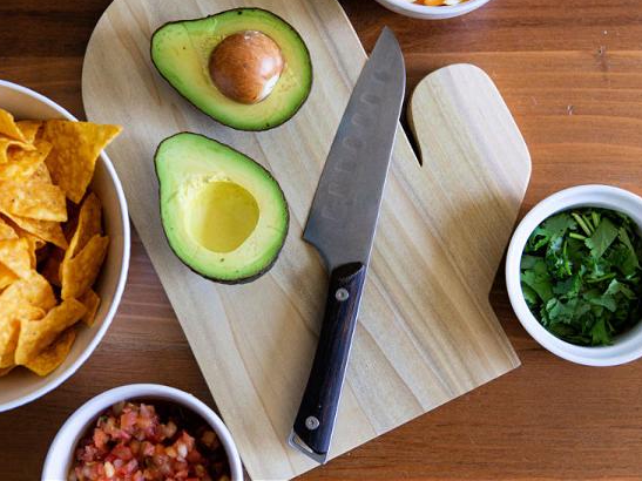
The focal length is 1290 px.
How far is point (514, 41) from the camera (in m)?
0.830
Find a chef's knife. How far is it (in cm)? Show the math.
Position in the image: (347, 231)
Edges: (312, 456), (383, 31)
Size in pixels = √((383 − 312)² + (456 − 31)²) = 431 px
Actual size ≈ 27.0 cm
Depth = focal length × actual size ÷ size in pixels = 1290 × 27.0 ÷ 431 = 80.8 cm
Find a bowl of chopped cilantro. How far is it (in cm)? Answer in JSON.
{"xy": [596, 275], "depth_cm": 79.1}
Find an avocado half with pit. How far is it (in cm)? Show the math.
Position in the image: (236, 66)
Edges: (151, 42), (310, 87)
Size in pixels = √((310 − 151)² + (87 − 42)²) = 165 px
Actual size ≈ 10.0 cm
Depth = focal length × actual size ÷ size in pixels = 1290 × 10.0 ÷ 165 = 78.2 cm
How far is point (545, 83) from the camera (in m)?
0.830
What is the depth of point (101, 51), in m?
0.810
